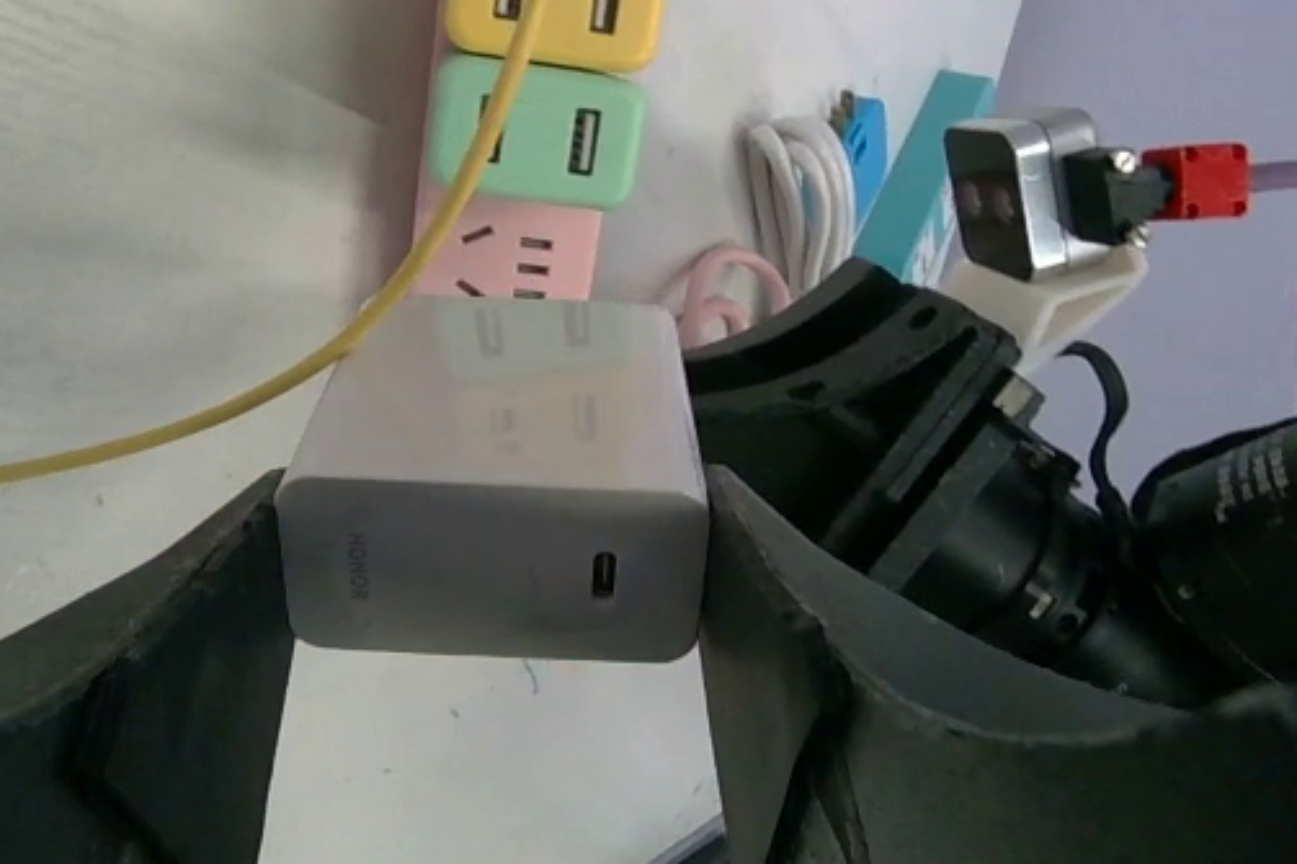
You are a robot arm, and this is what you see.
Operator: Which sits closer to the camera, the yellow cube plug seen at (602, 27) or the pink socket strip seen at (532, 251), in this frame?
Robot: The yellow cube plug is the nearer one.
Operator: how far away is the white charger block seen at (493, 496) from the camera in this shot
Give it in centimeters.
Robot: Depth: 12.3 centimeters.
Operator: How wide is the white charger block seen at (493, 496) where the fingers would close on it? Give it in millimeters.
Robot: About 51 millimeters.
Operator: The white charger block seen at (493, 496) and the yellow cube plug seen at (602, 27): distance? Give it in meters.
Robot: The distance is about 0.105 meters.
